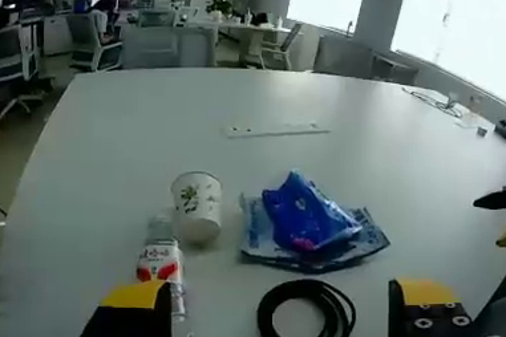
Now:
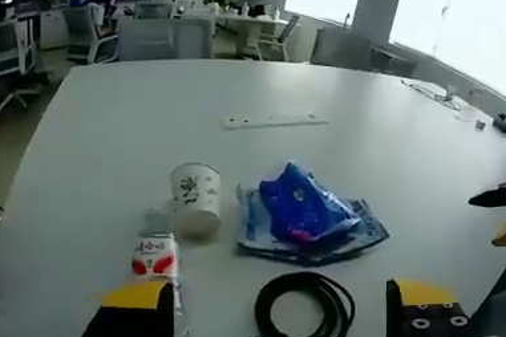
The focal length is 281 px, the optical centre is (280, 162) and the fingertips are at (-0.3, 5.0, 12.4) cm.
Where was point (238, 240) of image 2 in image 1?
[241, 248]
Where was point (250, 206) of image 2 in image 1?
[253, 214]
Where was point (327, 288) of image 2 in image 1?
[329, 295]
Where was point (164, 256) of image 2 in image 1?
[169, 263]
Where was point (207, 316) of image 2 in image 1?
[210, 322]
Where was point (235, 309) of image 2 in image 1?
[238, 316]
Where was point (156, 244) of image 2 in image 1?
[160, 251]
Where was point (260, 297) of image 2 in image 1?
[263, 304]
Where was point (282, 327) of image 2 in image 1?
[283, 333]
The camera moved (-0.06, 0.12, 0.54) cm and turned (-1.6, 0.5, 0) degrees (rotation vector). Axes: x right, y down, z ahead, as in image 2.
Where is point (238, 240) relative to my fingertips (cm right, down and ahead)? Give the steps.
Same point in image 1: (241, 248)
Lens distortion: small
Without the rotation = (241, 248) rotated by (1.6, -0.5, 0) degrees = (239, 240)
Disparity in x = 239 − 238 = 1 px, too small to triangulate
Depth by eye ≈ 32.7 cm
Right of the camera ≈ -5.1 cm
Down from the camera ≈ 9.4 cm
From the fingertips = (right, down, depth) − fingertips = (-5.1, 9.4, 32.7) − (-0.3, 5.0, 12.4) = (-4.8, 4.4, 20.3) cm
Would closing now pinch that exact spot? no
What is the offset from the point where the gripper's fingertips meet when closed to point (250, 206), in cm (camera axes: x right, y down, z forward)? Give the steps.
Same point in image 1: (253, 214)
Lens distortion: small
Without the rotation = (253, 214) rotated by (1.6, -0.5, 0) degrees = (251, 206)
Disparity in x = 251 − 250 = 1 px, too small to triangulate
Depth by eye ≈ 38.0 cm
Right of the camera = (x − centre x) × depth ÷ focal length = (250 − 280) × 38.0 ÷ 281 = -4.1 cm
Down from the camera = (y − centre y) × depth ÷ focal length = (206 − 162) × 38.0 ÷ 281 = 6.0 cm
From the fingertips = (right, down, depth) − fingertips = (-4.1, 6.0, 38.0) − (-0.3, 5.0, 12.4) = (-3.8, 1.0, 25.6) cm
Would closing now pinch that exact spot? no
